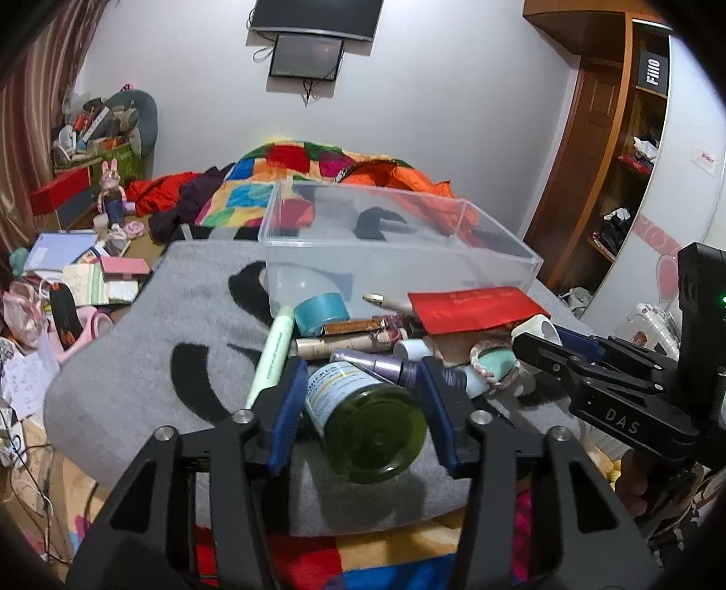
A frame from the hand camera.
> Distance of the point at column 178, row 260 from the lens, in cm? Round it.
26cm.
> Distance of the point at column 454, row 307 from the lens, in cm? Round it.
22cm.
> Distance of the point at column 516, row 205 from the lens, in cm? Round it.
215cm.
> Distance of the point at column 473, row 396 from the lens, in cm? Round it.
18cm.
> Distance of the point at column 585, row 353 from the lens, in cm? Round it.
15cm.
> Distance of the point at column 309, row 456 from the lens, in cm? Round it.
13cm.
